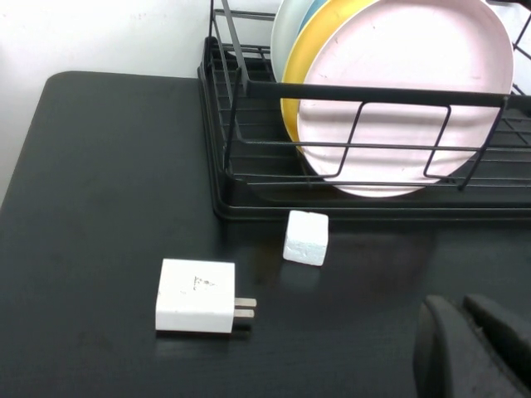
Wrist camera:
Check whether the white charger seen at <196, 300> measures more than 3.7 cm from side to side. yes
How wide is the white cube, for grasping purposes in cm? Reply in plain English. 3.5 cm
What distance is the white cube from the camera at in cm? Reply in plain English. Looks like 41.7 cm.
